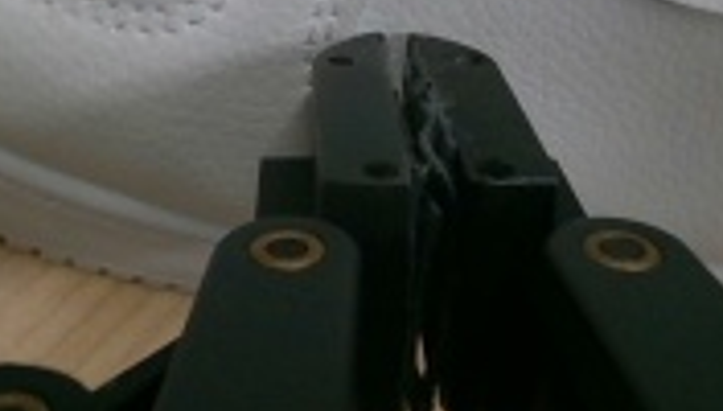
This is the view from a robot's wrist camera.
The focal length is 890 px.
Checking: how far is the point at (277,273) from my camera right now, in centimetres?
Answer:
Approximately 7.1 cm.
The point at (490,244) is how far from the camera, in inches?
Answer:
That's 3.1 in.
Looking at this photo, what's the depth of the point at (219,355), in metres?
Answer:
Its depth is about 0.062 m.
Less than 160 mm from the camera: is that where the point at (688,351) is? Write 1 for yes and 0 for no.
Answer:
1
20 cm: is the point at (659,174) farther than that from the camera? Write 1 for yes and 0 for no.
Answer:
0
